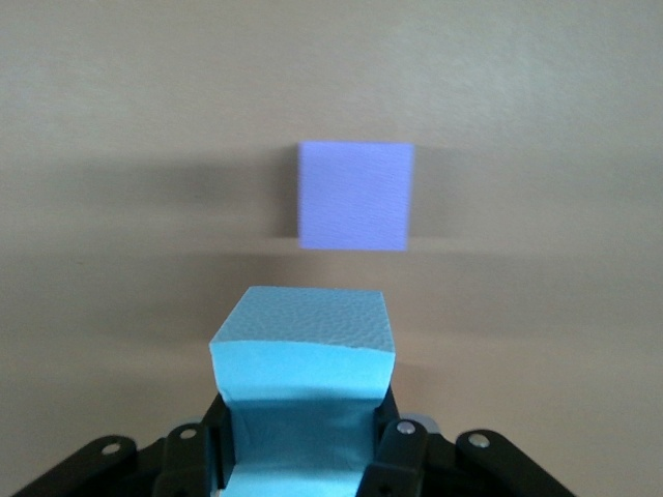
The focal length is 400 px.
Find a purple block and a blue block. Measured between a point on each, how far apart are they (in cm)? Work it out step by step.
Purple block: pixel (354, 196), depth ~ 21.3 cm
Blue block: pixel (303, 388), depth ~ 12.7 cm
Difference in the image plane ~ 7.6 cm
Depth difference = 21.3 - 12.7 = 8.6 cm
Distance = sqrt(difference in the image plane**2 + depth difference**2) = sqrt(7.6**2 + 8.6**2) = 11.5 cm
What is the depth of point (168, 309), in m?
0.303
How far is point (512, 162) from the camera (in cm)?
26.9
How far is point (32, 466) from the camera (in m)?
0.346
